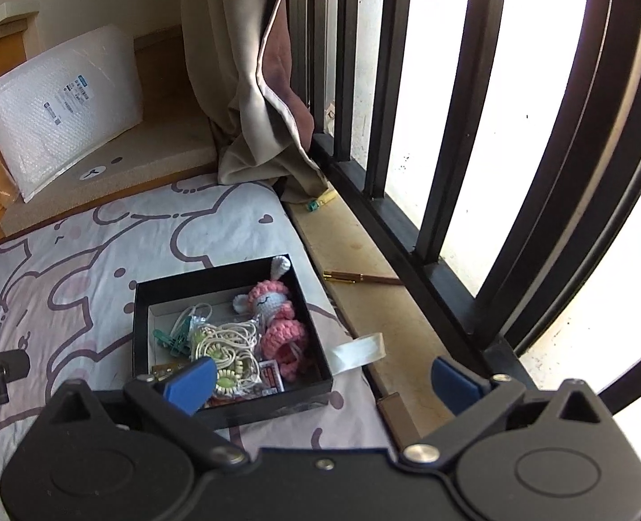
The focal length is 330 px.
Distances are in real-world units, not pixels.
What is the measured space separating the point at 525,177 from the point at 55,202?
0.795 metres

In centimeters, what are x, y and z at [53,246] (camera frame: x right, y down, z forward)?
(-52.5, -3.5, 49.8)

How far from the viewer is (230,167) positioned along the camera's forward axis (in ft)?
1.971

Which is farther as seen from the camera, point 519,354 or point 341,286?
point 341,286

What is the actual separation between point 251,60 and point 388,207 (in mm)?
329

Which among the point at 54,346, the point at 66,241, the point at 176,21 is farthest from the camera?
the point at 176,21

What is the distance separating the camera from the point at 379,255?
1.856 feet

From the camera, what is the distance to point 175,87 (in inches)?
34.60

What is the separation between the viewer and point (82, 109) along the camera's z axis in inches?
22.59

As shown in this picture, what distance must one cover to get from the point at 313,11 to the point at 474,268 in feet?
1.698

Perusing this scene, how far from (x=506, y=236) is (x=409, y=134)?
0.208 m

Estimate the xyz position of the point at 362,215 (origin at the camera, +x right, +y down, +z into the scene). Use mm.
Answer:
(64, -70, 512)

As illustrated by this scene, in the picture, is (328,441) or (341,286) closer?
(328,441)

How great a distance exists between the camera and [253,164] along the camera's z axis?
595 mm

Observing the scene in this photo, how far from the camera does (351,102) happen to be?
0.497 metres

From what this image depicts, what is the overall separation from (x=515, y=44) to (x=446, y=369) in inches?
12.91

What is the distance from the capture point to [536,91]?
9.66 inches

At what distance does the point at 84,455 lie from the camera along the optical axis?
4.4 cm

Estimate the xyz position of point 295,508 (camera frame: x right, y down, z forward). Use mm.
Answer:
(-4, 39, 42)

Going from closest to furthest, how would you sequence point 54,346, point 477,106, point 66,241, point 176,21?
point 477,106 → point 54,346 → point 66,241 → point 176,21

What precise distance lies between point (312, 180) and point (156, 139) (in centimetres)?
37.3

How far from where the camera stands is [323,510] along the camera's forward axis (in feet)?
0.135
